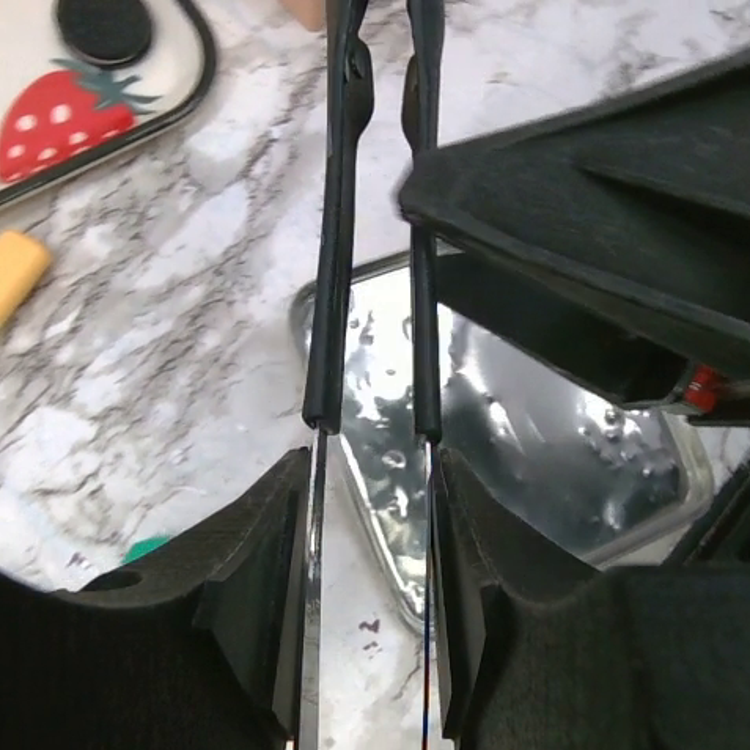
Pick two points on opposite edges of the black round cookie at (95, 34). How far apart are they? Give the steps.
True span ≈ 4.3 cm
Edge pixels: (62, 34), (153, 34)
Apparent span = 153 − 62 = 91 px
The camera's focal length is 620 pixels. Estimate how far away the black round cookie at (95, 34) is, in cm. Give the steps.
Depth = focal length × true span ÷ apparent span = 620 × 4.3 ÷ 91 = 29.3 cm
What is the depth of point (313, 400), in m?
0.125
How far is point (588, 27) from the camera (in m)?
0.383
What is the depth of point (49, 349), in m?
0.287
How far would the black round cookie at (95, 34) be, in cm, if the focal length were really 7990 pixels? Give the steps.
Depth = focal length × true span ÷ apparent span = 7990 × 4.3 ÷ 91 = 377.5 cm
